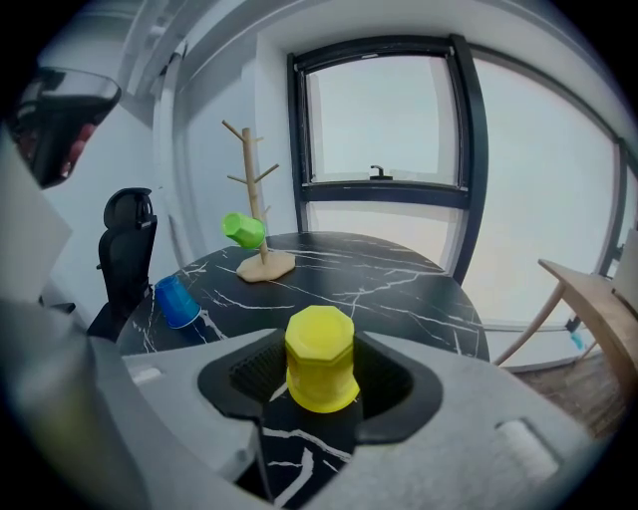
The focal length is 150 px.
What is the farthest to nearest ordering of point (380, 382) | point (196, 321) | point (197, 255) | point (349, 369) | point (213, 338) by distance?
point (197, 255) → point (196, 321) → point (213, 338) → point (349, 369) → point (380, 382)

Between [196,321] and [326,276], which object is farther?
[326,276]

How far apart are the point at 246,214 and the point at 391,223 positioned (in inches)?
30.49

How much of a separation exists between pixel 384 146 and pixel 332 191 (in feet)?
1.215

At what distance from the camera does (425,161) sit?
600mm

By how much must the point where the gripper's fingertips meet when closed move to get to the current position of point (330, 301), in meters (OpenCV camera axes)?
(0.024, 0.030, 0.150)

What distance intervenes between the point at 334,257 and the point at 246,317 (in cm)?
27.5

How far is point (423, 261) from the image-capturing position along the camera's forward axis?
364mm

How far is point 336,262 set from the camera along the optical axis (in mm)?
395

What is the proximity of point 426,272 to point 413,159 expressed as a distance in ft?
2.126

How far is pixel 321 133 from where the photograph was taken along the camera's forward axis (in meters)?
0.736

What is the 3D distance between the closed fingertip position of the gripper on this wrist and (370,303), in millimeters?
168

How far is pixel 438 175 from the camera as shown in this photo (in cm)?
59.9

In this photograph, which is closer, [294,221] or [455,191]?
[455,191]

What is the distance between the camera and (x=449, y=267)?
694 millimetres

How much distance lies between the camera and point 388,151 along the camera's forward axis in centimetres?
65.5

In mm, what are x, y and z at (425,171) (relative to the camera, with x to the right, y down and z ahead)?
(534, -423, 622)

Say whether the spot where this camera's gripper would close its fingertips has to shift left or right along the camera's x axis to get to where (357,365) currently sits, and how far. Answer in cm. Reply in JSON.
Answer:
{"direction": "right", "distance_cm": 3.2}

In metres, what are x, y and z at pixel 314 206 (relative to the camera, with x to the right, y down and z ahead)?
(-0.041, -0.301, 0.924)

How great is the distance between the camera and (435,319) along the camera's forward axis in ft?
0.623

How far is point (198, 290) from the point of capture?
297mm

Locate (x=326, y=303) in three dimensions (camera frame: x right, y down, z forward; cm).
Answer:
(0.9, 8.6, 25.3)

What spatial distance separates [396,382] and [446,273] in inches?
14.20

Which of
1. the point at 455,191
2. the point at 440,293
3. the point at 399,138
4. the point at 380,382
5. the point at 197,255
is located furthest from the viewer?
the point at 197,255

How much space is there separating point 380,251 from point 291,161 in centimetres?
69.2

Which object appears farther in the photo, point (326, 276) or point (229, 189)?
point (229, 189)

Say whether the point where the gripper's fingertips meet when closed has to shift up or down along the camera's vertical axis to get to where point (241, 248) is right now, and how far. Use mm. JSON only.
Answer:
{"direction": "up", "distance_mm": 75}
